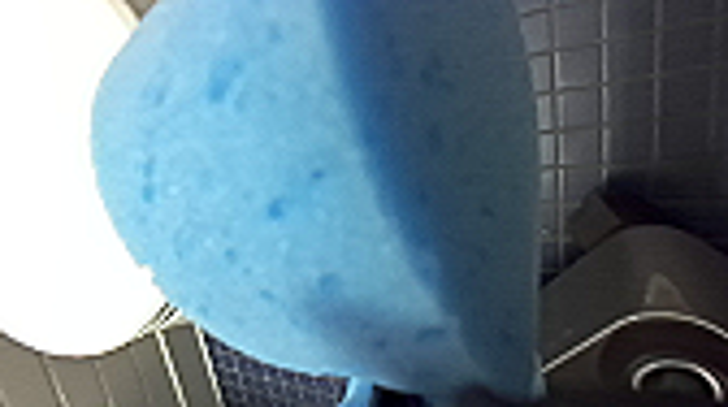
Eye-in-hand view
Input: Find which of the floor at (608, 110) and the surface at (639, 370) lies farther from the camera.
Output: the floor at (608, 110)
